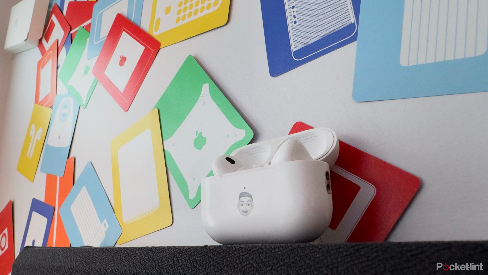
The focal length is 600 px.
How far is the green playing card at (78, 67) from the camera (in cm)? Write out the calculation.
Edges: (80, 27), (84, 108)
Actual span ≈ 6.6 cm
Span in pixels = sqrt((84 - 80)^2 + (108 - 27)^2) = 81 px
Distance = focal length * actual span / span in pixels = 600 * 6.6 / 81 = 48.9 cm
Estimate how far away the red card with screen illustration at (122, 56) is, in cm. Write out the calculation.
Edges: (119, 13), (126, 111)
Actual span ≈ 6.7 cm
Span in pixels = sqrt((126 - 119)^2 + (111 - 13)^2) = 98 px
Distance = focal length * actual span / span in pixels = 600 * 6.7 / 98 = 41.0 cm
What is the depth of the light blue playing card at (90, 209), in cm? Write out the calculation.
Edges: (81, 172), (113, 246)
Actual span ≈ 5.4 cm
Span in pixels = sqrt((113 - 81)^2 + (246 - 172)^2) = 81 px
Distance = focal length * actual span / span in pixels = 600 * 5.4 / 81 = 40.0 cm
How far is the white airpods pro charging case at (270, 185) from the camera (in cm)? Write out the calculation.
Edges: (201, 185), (331, 185)
Actual span ≈ 5.3 cm
Span in pixels = 331 - 201 = 130 px
Distance = focal length * actual span / span in pixels = 600 * 5.3 / 130 = 24.5 cm
